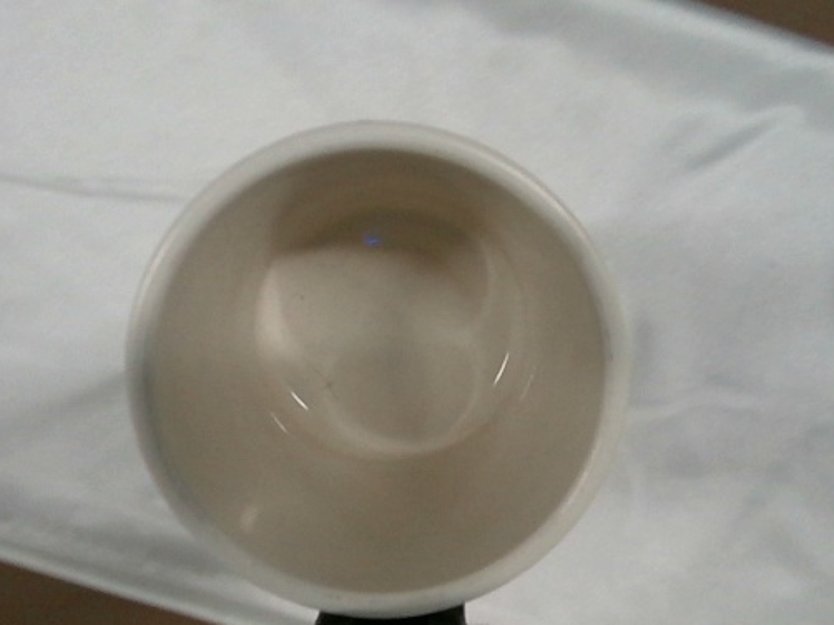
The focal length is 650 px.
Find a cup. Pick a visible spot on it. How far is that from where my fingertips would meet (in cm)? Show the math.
Where the fingertips would meet: at (398, 595), depth ≈ 16.4 cm
Cup: at (379, 346), depth ≈ 20.1 cm
Forward = object depth - fingertip depth = 20.1 - 16.4 = 3.7 cm
Right of the fingertips ≈ -0.8 cm
Down from the fingertips ≈ -6.4 cm
Total distance = √(forward² + right² + down²) = √(3.7² + (-0.8)² + (-6.4)²) = 7.4 cm
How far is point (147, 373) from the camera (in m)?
0.136
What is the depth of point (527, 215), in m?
0.183
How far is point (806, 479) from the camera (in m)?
0.322
